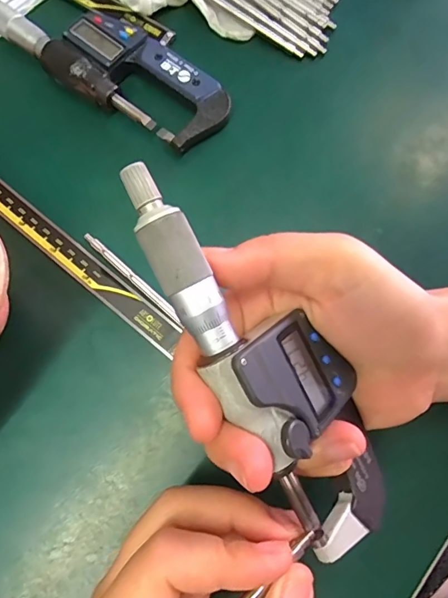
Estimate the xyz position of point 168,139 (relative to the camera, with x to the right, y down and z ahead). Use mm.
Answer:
(-34, -97, 269)

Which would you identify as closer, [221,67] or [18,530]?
[18,530]

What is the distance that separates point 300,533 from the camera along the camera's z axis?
157 mm

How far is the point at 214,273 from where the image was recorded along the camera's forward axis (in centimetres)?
15.5

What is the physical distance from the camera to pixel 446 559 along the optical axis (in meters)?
0.31

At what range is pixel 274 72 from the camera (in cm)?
29.1

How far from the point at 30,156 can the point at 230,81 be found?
0.14 meters

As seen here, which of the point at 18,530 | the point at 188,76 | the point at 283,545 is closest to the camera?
the point at 283,545

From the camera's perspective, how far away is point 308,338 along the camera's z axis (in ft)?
0.54

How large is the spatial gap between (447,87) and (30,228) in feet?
0.92

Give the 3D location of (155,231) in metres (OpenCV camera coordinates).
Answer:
(-0.022, -0.022, 0.143)

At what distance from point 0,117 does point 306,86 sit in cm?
19.8

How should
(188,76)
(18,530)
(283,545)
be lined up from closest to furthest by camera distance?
(283,545) < (18,530) < (188,76)

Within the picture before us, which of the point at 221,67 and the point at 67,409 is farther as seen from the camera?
the point at 221,67

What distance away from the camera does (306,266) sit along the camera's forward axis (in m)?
0.16

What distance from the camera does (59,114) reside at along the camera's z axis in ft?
0.93

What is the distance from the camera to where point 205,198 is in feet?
0.91

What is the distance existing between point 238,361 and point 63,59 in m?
0.23

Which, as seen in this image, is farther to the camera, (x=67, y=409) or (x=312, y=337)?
(x=67, y=409)

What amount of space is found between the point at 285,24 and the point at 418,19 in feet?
0.30

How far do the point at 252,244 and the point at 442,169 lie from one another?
7.35 inches

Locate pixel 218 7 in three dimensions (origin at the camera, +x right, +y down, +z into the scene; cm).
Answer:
(-0.4, -19.1, 29.0)

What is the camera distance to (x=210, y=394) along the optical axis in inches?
5.80
